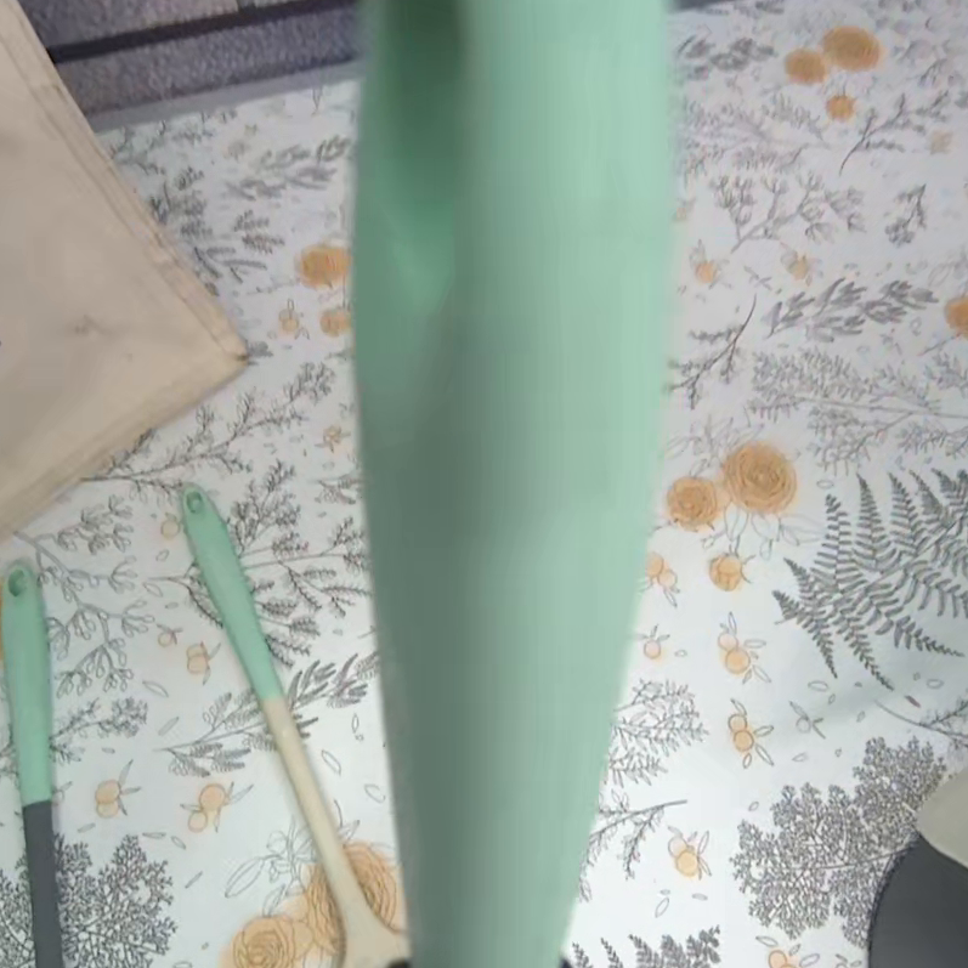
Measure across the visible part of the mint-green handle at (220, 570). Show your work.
Real size ≈ 11.6 cm
Edge pixels: (191, 486), (266, 698)
Size in pixels = sqrt((266 - 191)^2 + (698 - 486)^2) = 225 px
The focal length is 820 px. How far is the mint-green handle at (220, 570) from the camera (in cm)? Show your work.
Distance = focal length * real size / size in pixels = 820 * 11.6 / 225 = 42.3 cm
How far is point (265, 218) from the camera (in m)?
0.500
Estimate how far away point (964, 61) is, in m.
0.573
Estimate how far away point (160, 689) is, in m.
0.396
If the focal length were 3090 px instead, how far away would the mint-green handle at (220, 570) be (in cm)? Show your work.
Distance = focal length * real size / size in pixels = 3090 * 11.6 / 225 = 159.3 cm
